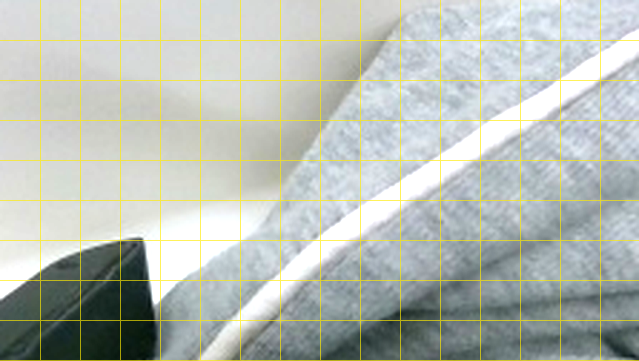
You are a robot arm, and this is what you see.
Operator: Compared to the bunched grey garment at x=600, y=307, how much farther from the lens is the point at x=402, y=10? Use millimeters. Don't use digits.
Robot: seventy-nine millimetres
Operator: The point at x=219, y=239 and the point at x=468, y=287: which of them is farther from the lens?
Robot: the point at x=219, y=239
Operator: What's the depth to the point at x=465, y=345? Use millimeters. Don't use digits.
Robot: seventy-seven millimetres
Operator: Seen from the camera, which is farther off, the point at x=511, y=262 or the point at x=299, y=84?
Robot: the point at x=299, y=84
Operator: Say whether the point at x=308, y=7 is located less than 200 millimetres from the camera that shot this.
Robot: yes
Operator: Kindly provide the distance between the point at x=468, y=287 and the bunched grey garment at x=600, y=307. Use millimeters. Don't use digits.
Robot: eighteen millimetres
